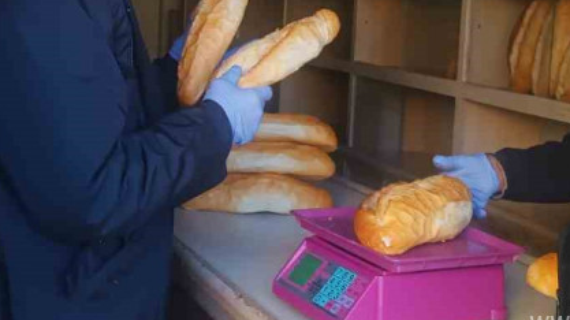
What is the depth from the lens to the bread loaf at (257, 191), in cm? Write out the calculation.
Edge pixels: (183, 205), (332, 204)
Physical size parallel to the image plane ≈ 40.0 cm
Apparent size = √((332 − 183)² + (205 − 204)²) = 149 px
Focal length ≈ 800 px
Distance from the camera = focal length × physical size / apparent size = 800 × 40.0 / 149 = 214.8 cm
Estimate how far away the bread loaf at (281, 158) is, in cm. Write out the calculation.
Edge pixels: (228, 155), (334, 163)
Physical size parallel to the image plane ≈ 29.5 cm
Apparent size = √((334 − 228)² + (163 − 155)²) = 106 px
Distance from the camera = focal length × physical size / apparent size = 800 × 29.5 / 106 = 222.6 cm
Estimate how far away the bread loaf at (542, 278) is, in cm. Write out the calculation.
Edge pixels: (550, 252), (550, 298)
Physical size parallel to the image plane ≈ 8.5 cm
Apparent size = 298 − 252 = 46 px
Distance from the camera = focal length × physical size / apparent size = 800 × 8.5 / 46 = 147.8 cm
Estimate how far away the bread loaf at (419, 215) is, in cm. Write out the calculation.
Edge pixels: (353, 231), (471, 196)
Physical size parallel to the image plane ≈ 22.4 cm
Apparent size = √((471 − 353)² + (231 − 196)²) = 123 px
Distance from the camera = focal length × physical size / apparent size = 800 × 22.4 / 123 = 145.7 cm
